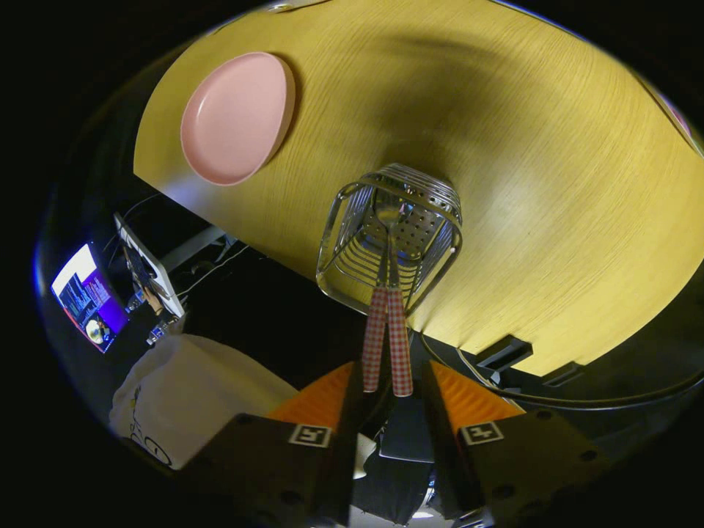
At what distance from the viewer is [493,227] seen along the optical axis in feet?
0.618

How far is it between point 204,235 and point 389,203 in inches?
56.71

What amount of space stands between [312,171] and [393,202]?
0.094m

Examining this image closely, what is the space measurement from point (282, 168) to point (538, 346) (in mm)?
428

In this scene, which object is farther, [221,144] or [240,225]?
[240,225]

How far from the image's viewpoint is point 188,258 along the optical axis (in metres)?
1.204

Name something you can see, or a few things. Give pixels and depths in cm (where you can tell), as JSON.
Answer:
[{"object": "pink plate", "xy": [236, 117]}, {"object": "yellow wooden table", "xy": [562, 205], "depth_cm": 14.5}, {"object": "white bag", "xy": [189, 395]}, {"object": "cable", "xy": [577, 404]}, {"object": "lit screen", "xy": [87, 296]}, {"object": "wire cutlery holder", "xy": [423, 227]}]

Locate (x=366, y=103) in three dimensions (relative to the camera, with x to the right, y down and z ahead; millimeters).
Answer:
(4, -160, 164)

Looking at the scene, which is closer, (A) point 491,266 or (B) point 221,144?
(A) point 491,266

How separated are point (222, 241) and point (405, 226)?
1750 millimetres

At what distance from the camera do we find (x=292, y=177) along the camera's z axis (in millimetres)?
241

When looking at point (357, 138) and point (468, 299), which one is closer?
point (357, 138)

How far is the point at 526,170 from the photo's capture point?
0.145 meters

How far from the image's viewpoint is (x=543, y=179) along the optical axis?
5.55 inches

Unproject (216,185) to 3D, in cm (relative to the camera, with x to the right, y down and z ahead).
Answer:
(-20.5, -13.1, 29.8)

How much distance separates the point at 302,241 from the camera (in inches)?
11.74

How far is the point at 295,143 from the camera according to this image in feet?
0.699

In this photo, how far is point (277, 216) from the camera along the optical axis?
11.28 inches
